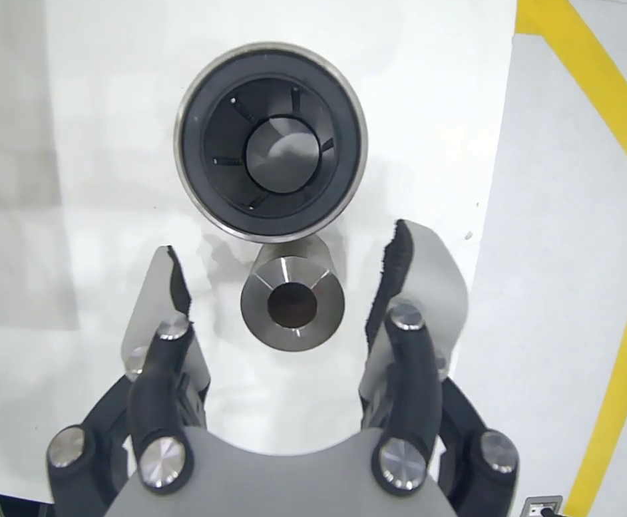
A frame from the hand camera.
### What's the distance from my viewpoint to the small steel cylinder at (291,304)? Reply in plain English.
In this image, the depth of the small steel cylinder at (291,304) is roughly 4.4 inches.

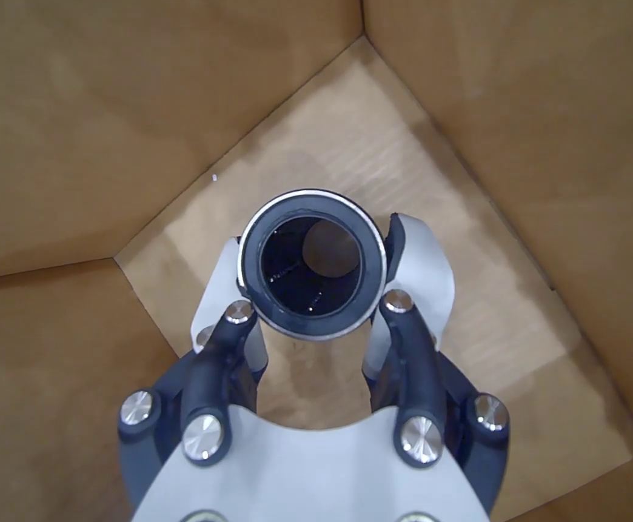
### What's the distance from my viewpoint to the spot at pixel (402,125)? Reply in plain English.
In this image, the depth of the spot at pixel (402,125) is roughly 5.8 inches.

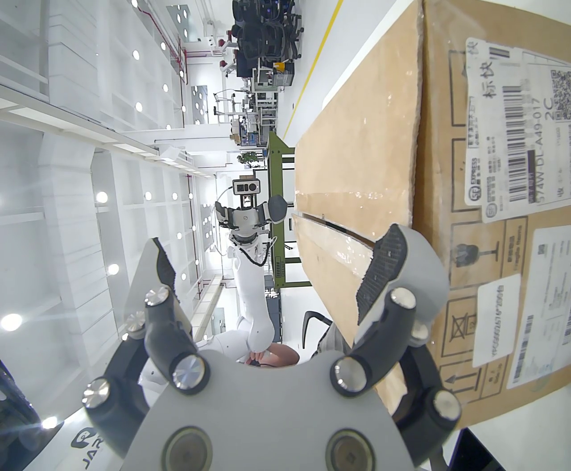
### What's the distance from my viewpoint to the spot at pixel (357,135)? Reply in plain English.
In this image, the depth of the spot at pixel (357,135) is roughly 5.1 inches.

